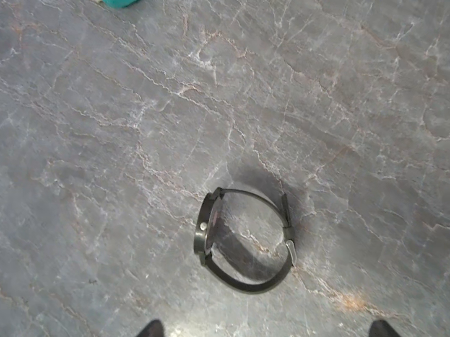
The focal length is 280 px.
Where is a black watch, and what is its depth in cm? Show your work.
Location: (208, 214)
Opposite edges: (194, 236), (294, 246)
Span in the image = √((294 - 194)² + (246 - 236)²) = 100 px
True span ≈ 6.2 cm
Distance = focal length × true span / span in the image = 280 × 6.2 / 100 = 17.4 cm
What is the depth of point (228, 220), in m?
0.205
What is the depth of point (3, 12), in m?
0.261
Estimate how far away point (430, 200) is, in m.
0.192
